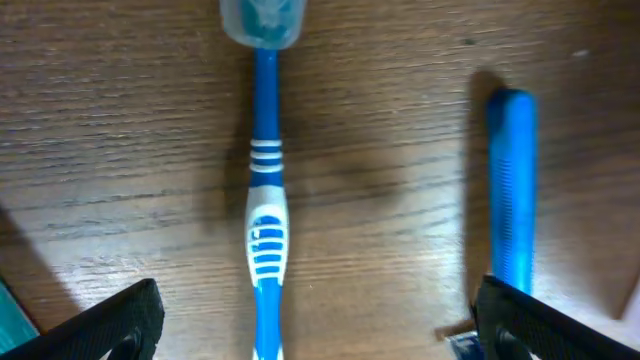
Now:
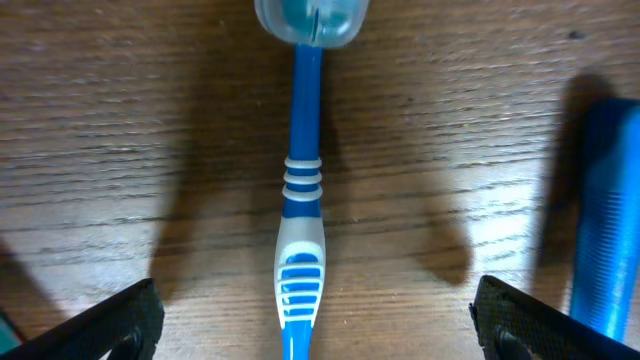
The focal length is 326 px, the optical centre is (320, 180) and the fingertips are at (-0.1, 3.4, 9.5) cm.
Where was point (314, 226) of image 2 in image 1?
[277, 194]
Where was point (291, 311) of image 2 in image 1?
[261, 269]
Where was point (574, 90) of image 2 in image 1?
[474, 83]
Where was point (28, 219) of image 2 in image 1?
[35, 198]
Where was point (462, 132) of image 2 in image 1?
[392, 117]
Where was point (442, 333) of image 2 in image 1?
[394, 294]
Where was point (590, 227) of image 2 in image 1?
[496, 192]
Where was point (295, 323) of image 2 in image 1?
[265, 280]
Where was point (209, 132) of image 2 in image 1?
[190, 120]
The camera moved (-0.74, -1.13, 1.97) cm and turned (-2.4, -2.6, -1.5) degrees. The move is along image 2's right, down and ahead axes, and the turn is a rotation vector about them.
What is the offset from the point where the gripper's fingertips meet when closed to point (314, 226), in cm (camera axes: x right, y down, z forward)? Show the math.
In image 1: (277, 194)
Lens distortion: small
With the camera's turn undone = (277, 194) rotated by (2.4, 2.6, 1.5) degrees = (292, 179)
Disparity in y = 179 - 226 = -47 px
Pixels from centre = 179 - 180 = -1 px
Depth = (focal length * move down - pixels from centre * move ahead) / disparity = (326 * (-1.13) - (-1) * 1.97) / (-47) = (-368.38 - (-1.97)) / (-47) = -366.41 / (-47) = 7.8 cm
Right of the camera = (x - centre x) * depth / focal length = (314 - 320) * 7.8 / 326 = -0.1 cm
Down from the camera = (y - centre y) * depth / focal length = (226 - 180) * 7.8 / 326 = 1.1 cm
From the fingertips = (right, down, depth) - fingertips = (-0.1, 1.1, 7.8) - (-0.1, 3.4, 9.5) = (0.0, -2.3, -1.7) cm
Between the fingers? no
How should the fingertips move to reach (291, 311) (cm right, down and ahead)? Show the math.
In image 1: (261, 269)
Lens distortion: small
With the camera's turn undone = (261, 269) rotated by (2.4, 2.6, 1.5) degrees = (275, 253)
Disparity in y = 253 - 311 = -58 px
Pixels from centre = 253 - 180 = 73 px
Depth = (focal length * move down - pixels from centre * move ahead) / disparity = (326 * (-1.13) - 73 * 1.97) / (-58) = (-368.38 - 143.81) / (-58) = -512.19 / (-58) = 8.8 cm
Right of the camera = (x - centre x) * depth / focal length = (291 - 320) * 8.8 / 326 = -0.8 cm
Down from the camera = (y - centre y) * depth / focal length = (311 - 180) * 8.8 / 326 = 3.5 cm
From the fingertips = (right, down, depth) - fingertips = (-0.8, 3.5, 8.8) - (-0.1, 3.4, 9.5) = (-0.7, 0.1, -0.7) cm
Between the fingers? yes
